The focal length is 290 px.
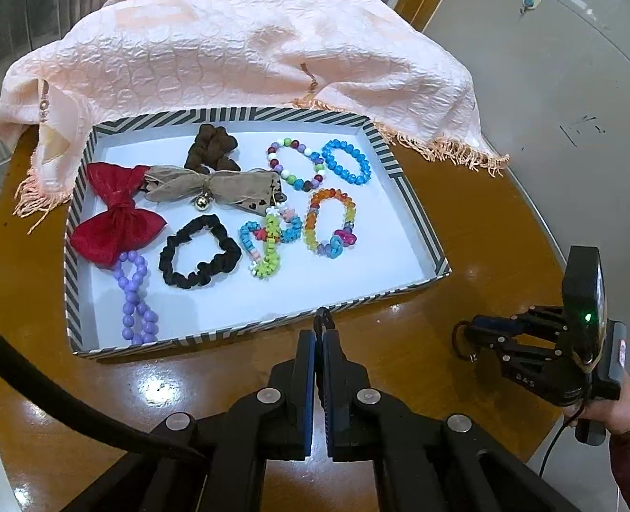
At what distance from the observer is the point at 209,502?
39mm

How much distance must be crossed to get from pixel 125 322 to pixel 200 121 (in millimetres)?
216

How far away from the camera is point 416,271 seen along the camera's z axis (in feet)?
0.967

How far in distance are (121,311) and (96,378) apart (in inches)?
2.31

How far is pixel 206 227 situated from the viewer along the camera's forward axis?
24.4cm

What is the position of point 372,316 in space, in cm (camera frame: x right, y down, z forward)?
(5.2, 5.5, 25.7)

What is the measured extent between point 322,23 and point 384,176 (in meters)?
0.259

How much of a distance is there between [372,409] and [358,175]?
0.982ft

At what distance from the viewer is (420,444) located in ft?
0.180

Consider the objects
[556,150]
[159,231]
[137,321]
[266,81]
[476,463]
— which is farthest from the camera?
[556,150]

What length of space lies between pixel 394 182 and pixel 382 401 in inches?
11.31

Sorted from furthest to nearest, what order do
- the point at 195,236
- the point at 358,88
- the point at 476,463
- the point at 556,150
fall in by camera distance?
the point at 556,150 > the point at 358,88 > the point at 195,236 > the point at 476,463

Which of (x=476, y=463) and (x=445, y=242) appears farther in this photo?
(x=445, y=242)

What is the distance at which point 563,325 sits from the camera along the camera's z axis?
0.201 meters

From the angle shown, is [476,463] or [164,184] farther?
[164,184]

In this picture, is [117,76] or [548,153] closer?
[117,76]

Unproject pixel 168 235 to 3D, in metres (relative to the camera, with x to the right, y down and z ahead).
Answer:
(-0.127, -0.018, 0.230)

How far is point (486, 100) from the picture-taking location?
1.635ft

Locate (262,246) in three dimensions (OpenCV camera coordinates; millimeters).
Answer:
(-47, -8, 254)

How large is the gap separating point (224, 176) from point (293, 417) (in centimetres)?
21.8

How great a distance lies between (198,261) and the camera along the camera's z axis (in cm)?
22.9

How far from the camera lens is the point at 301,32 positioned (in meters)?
0.328

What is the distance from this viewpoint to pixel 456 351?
0.266 metres
